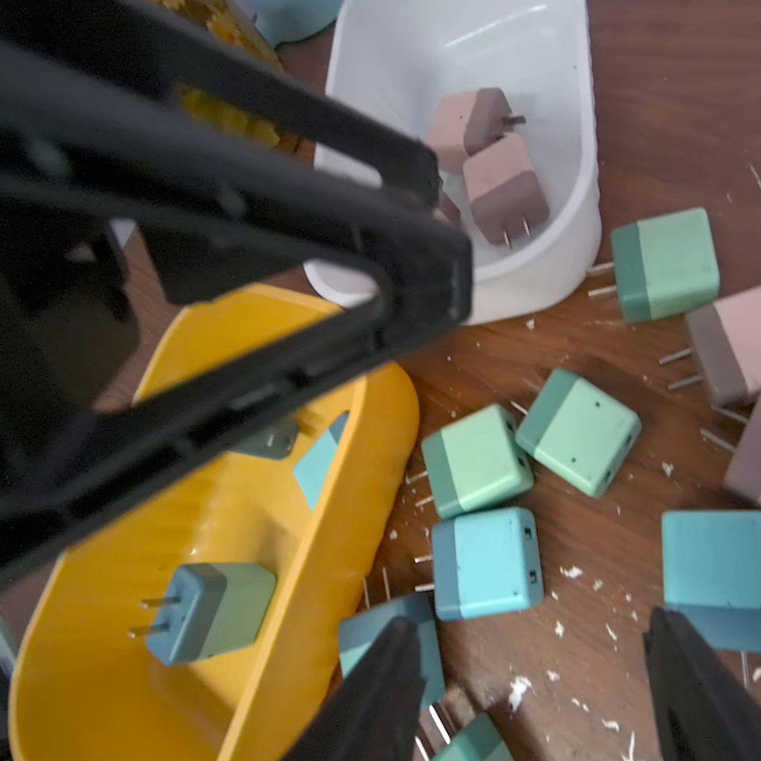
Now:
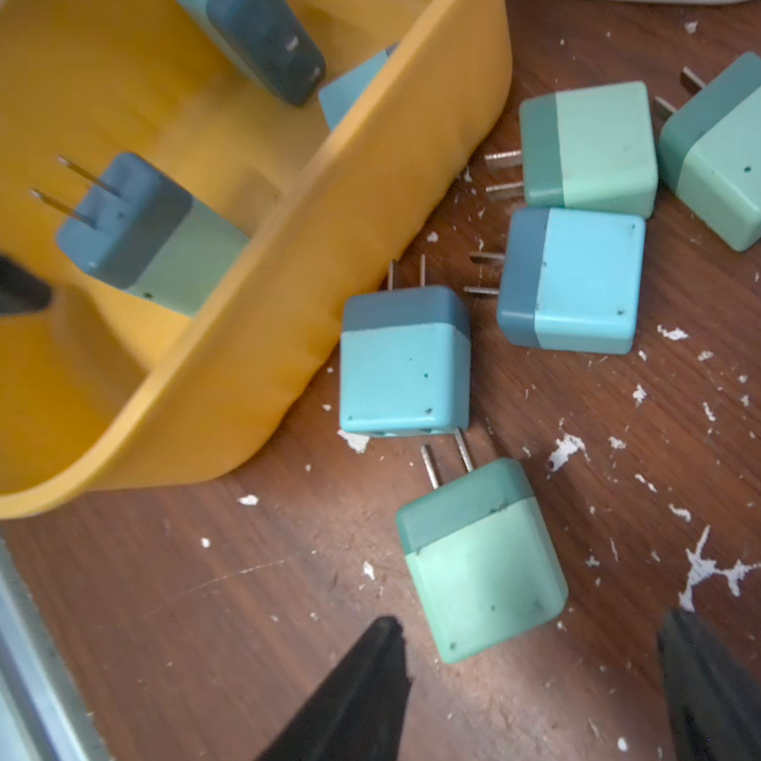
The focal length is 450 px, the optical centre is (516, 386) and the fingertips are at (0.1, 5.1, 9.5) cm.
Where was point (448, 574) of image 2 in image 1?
out of view
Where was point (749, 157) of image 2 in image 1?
[572, 451]
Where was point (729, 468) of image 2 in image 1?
[637, 678]
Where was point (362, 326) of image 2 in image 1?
[351, 646]
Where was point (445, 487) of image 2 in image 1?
out of view
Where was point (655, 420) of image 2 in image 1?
[575, 649]
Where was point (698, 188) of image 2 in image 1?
[552, 470]
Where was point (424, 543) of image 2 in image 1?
out of view
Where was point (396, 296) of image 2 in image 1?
[369, 614]
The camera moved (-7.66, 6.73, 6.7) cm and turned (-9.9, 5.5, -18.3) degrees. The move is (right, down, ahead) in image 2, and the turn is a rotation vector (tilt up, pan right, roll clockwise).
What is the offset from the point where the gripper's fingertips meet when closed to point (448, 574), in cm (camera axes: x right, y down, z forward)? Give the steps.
In image 1: out of view, so can't triangulate
Estimated depth ≈ 13.9 cm
Right of the camera ≈ -2.1 cm
Down from the camera ≈ 5.4 cm
Offset = (right, down, depth) - fingertips = (-2.1, 5.4, 13.9) - (0.1, 5.1, 9.5) = (-2.2, 0.3, 4.4) cm
Between the fingers? no
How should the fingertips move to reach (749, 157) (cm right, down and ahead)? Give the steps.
In image 1: (572, 451)
Lens distortion: small
Corrected for the turn = (572, 451) rotated by (9.9, -5.5, 18.3) degrees = (518, 381)
Parallax in x = 518 - 749 = -231 px
Pixels from centre = 518 - 516 = 2 px
Depth = (focal length · move right - pixels from centre · move ahead) / parallax = (450 · (-7.66) - 2 · 6.7) / (-231) = (-3447 - 13.4) / (-231) = -3460.4 / (-231) = 15.0 cm
Right of the camera ≈ 7.7 cm
Down from the camera ≈ -7.1 cm
Offset = (right, down, depth) - fingertips = (7.7, -7.1, 15.0) - (0.1, 5.1, 9.5) = (7.6, -12.2, 5.5) cm
Between the fingers? no
